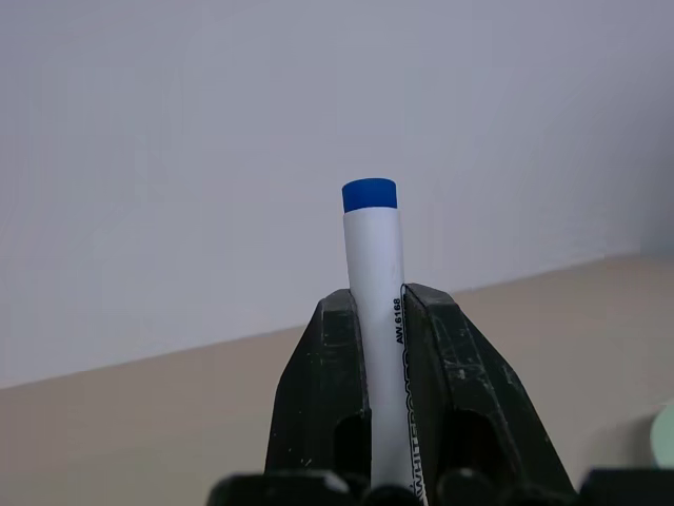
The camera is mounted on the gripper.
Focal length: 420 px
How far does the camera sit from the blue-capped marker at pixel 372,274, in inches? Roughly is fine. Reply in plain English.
About 4 inches.

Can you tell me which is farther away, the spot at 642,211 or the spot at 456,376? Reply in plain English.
The more distant is the spot at 642,211.

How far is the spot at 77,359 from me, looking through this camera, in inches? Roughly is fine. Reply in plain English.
Maybe 21 inches.

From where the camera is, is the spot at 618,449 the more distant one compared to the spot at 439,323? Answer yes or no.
yes

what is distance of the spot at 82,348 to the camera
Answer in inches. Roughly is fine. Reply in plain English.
Looks like 21 inches.

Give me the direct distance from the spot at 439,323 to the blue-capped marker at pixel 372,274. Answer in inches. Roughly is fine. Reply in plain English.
I'd say 1 inch.

